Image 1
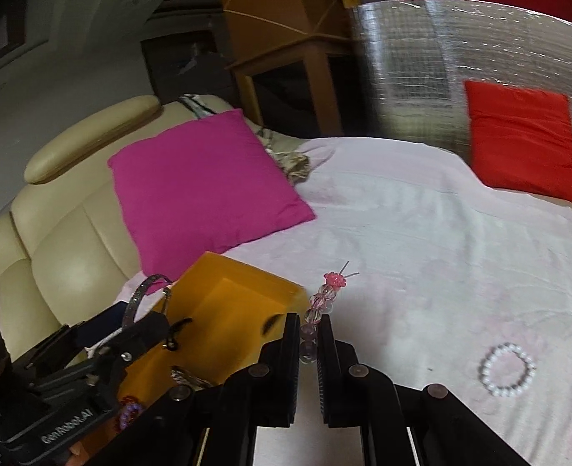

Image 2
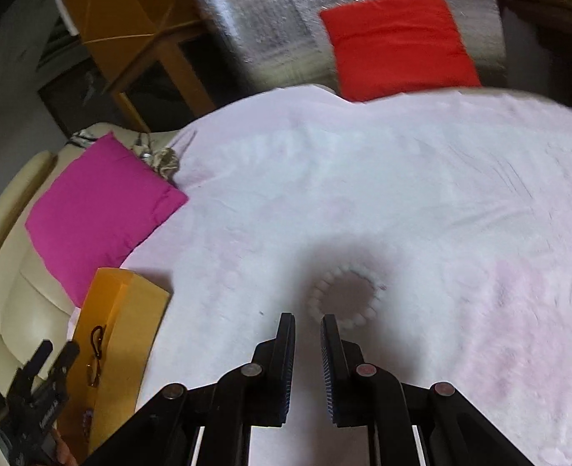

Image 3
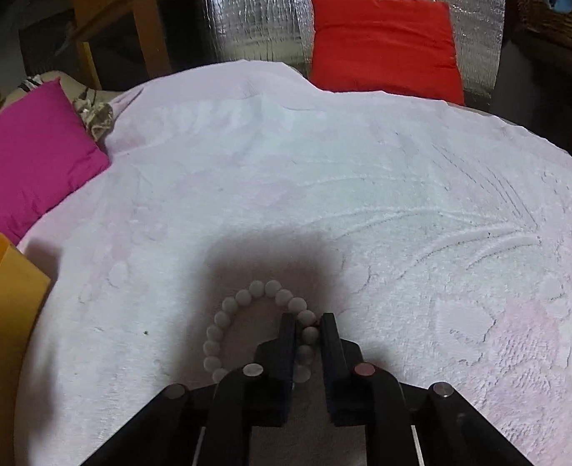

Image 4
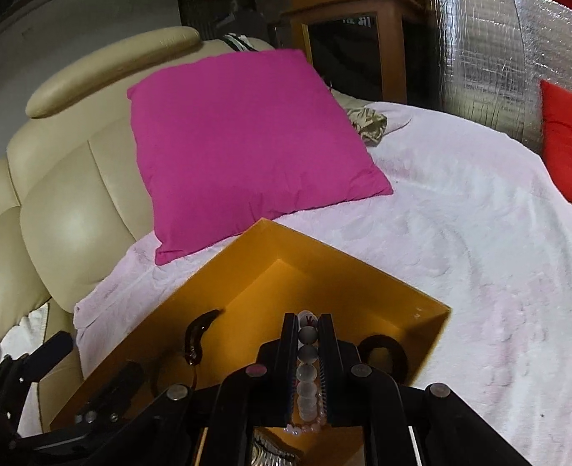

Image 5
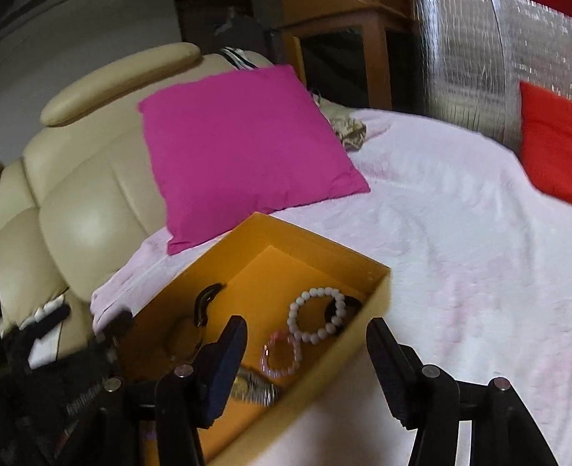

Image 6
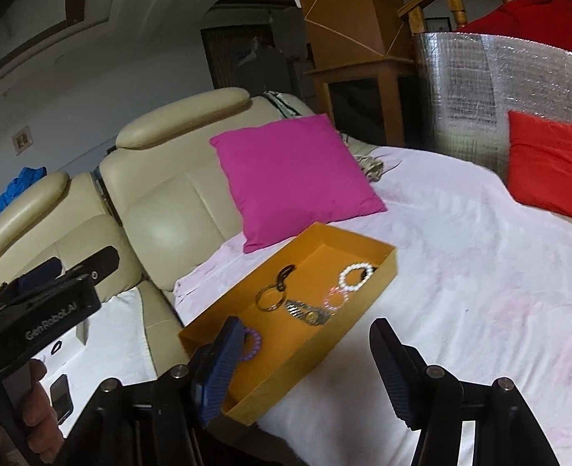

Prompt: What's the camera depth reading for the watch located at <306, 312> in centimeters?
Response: 42.1 centimetres.

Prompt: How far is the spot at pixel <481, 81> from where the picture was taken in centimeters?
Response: 67.8 centimetres.

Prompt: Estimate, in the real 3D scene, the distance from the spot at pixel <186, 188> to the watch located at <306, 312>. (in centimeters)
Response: 50.0 centimetres.

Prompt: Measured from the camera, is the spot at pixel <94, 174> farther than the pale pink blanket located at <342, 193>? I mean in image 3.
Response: Yes.

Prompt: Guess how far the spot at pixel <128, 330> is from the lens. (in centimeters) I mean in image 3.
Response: 14.2 centimetres.

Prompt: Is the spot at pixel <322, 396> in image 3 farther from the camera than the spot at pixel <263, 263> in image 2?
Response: No.

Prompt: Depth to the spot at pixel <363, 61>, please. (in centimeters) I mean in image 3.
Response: 50.4 centimetres.

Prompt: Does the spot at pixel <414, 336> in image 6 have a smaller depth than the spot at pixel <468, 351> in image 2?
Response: No.

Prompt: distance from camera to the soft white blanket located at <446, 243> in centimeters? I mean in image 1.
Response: 35.6 centimetres.

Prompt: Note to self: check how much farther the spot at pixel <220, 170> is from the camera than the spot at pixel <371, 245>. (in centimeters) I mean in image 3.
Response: 9.8 centimetres.

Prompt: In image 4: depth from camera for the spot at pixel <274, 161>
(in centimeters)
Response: 35.4 centimetres.

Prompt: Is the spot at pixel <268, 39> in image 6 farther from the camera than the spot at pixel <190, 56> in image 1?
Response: Yes.

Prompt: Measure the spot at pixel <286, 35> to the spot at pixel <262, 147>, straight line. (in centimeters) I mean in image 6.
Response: 527.8 centimetres.

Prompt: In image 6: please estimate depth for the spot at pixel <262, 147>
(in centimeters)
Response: 68.0 centimetres.

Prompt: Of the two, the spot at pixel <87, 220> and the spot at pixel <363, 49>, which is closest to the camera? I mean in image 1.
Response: The spot at pixel <87, 220>.

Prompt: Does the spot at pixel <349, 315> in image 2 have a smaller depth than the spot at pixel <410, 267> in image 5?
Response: Yes.

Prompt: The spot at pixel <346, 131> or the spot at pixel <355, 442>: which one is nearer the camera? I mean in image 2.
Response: The spot at pixel <355, 442>.

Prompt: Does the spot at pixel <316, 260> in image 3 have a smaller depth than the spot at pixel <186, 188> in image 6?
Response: Yes.

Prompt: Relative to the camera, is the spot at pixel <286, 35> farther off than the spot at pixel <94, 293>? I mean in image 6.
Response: Yes.

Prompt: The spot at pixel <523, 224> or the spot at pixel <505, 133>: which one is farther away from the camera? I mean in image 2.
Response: The spot at pixel <505, 133>.

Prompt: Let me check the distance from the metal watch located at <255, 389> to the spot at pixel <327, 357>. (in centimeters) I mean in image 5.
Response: 9.0 centimetres.

